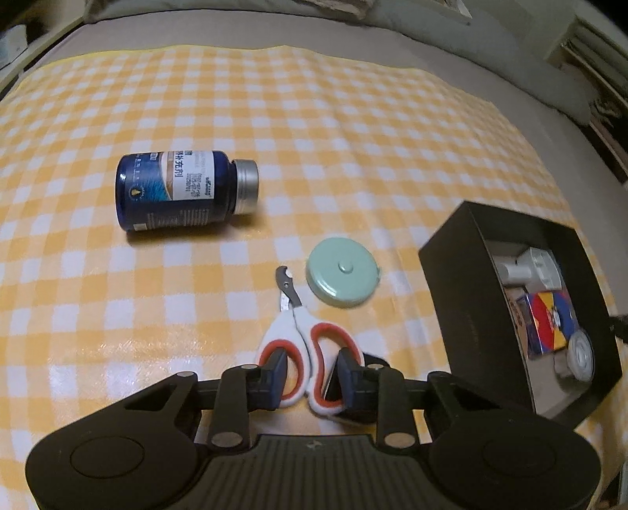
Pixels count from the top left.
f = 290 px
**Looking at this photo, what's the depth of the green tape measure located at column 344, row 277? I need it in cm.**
Approx. 19.4 cm

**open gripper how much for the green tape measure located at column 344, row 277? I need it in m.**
Approx. 0.051 m

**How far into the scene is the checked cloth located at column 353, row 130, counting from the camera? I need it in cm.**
Approx. 29.6 cm

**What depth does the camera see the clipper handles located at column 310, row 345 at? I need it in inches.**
Approx. 6.5 in

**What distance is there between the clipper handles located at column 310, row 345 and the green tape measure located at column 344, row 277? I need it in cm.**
Approx. 5.4 cm

